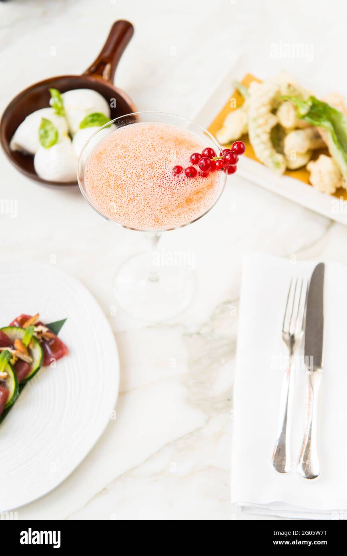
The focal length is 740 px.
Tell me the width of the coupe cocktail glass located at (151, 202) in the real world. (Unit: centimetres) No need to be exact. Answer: 11
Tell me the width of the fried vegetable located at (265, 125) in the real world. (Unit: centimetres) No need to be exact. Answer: 3
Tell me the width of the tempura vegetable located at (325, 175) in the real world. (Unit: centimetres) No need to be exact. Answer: 4
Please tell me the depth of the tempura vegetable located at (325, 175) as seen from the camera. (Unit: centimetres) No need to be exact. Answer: 74
